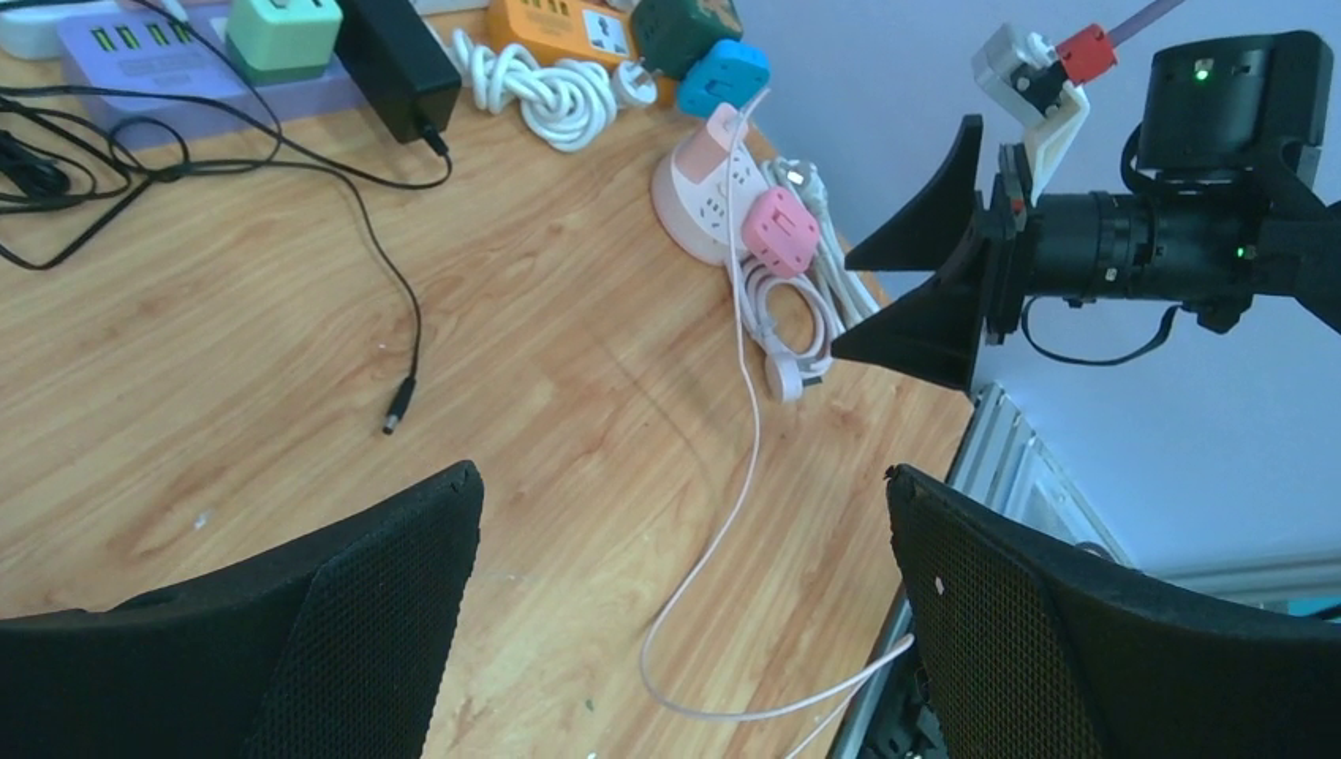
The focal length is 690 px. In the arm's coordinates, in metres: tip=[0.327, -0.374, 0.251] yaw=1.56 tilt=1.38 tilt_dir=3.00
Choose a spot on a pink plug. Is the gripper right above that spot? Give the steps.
Pink plug: at (780, 230)
Spot straight below the gripper: (413, 608)
Offset right in the picture: about 0.204 m
Offset up in the picture: about 0.289 m
Picture right, in the arm's axes = (cos(yaw), sin(yaw)) = (cos(1.56), sin(1.56)) = (0.011, 1.000)
Picture up, in the arm's axes = (-sin(yaw), cos(yaw)) = (-1.000, 0.011)
Move = offset right * picture right + offset up * picture up = 0.204 * (0.011, 1.000) + 0.289 * (-1.000, 0.011) = (-0.287, 0.207) m
New position = tip + move = (0.327, -0.374) + (-0.287, 0.207) = (0.040, -0.167) m
Distance to move = sqrt((-0.287)^2 + 0.207^2) = 0.354 m
Lined up (within 0.02 m)? 0.354 >= 0.02, so no
